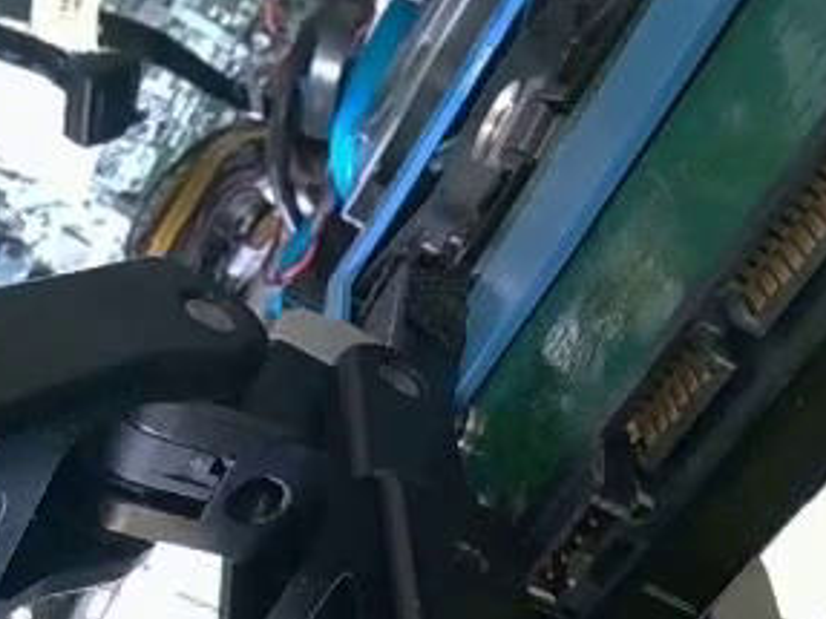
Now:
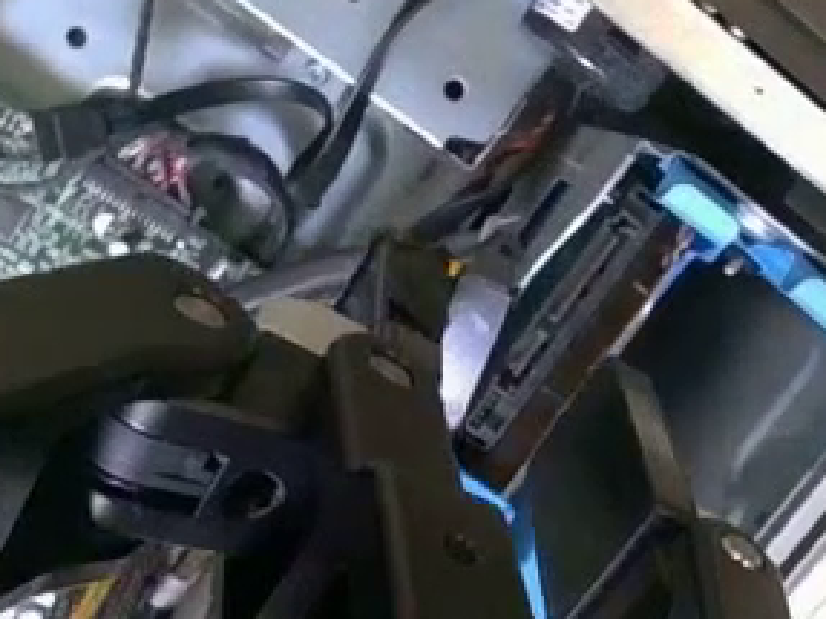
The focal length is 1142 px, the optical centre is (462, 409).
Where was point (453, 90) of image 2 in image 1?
out of view
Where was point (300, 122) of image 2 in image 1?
out of view
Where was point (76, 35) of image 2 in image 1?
out of view
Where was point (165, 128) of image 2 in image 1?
out of view
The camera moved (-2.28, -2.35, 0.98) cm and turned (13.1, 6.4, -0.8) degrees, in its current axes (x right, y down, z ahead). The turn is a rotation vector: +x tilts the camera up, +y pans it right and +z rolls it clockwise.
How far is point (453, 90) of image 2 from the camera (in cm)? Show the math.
Same point in image 1: out of view, so can't triangulate
Depth by eye ≈ 25.8 cm
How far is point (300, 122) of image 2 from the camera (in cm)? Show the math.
Same point in image 1: out of view, so can't triangulate
Depth by eye ≈ 33.9 cm
